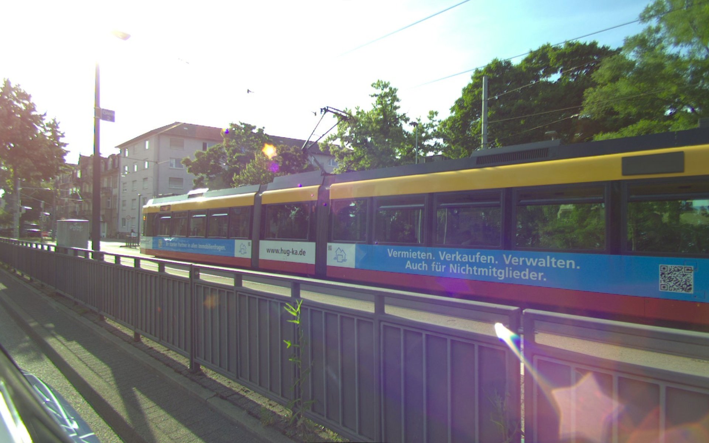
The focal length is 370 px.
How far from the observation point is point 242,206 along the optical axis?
14.0 m

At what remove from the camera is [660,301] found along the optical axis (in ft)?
19.1

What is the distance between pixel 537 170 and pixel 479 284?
8.26 ft

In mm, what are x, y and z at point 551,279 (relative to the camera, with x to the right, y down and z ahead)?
(3795, 1080, 6909)

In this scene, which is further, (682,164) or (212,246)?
(212,246)

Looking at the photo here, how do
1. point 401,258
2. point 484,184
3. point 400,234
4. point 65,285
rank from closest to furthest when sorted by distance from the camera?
point 65,285
point 484,184
point 401,258
point 400,234

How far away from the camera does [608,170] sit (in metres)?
6.42

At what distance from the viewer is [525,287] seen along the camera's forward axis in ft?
23.5

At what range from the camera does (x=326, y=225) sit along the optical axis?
11010 millimetres

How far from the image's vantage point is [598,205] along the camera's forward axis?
650 centimetres

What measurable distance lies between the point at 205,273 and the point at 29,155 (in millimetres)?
7047

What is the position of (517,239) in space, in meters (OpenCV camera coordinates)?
(3.36, 0.37, 7.35)

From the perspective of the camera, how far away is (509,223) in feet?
24.5

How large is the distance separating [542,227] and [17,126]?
1660 centimetres

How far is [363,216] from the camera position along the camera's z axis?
13369mm

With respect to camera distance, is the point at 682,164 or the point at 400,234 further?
the point at 400,234

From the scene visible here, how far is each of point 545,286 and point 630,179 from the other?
2275mm

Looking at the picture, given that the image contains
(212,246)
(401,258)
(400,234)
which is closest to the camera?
(401,258)

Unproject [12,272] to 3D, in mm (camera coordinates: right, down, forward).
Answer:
(-9934, 1515, 10879)

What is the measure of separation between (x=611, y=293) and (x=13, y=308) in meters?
10.5

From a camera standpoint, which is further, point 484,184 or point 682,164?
point 484,184

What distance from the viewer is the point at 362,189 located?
10.1 meters

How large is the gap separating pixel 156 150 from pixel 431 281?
183 ft
